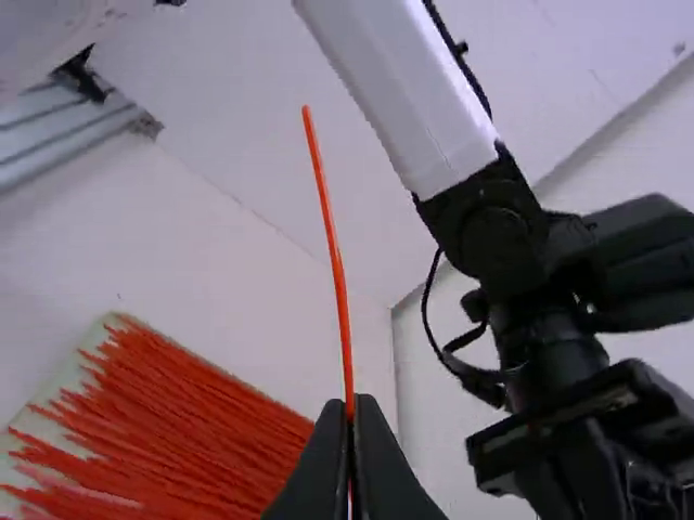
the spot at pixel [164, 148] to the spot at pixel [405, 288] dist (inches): 22.6
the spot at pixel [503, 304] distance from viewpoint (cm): 26.2
